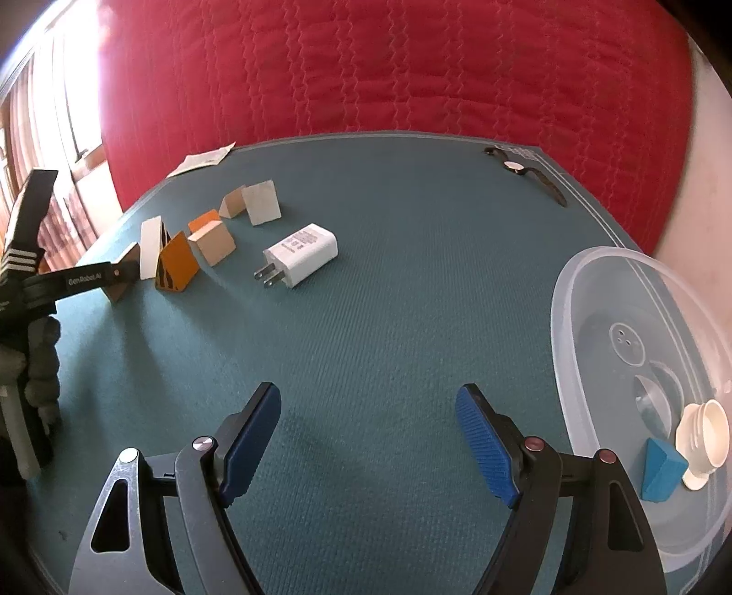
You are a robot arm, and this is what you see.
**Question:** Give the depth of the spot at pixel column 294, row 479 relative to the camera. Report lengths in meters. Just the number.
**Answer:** 0.105

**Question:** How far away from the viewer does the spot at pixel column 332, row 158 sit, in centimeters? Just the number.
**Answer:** 36.2

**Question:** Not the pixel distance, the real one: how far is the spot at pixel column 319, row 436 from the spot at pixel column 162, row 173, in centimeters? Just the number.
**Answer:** 82.4

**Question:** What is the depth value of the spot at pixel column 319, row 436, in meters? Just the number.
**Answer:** 0.119

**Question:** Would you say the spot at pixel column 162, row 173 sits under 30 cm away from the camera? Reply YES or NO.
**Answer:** NO.

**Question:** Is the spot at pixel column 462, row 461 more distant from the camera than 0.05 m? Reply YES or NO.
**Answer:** YES.

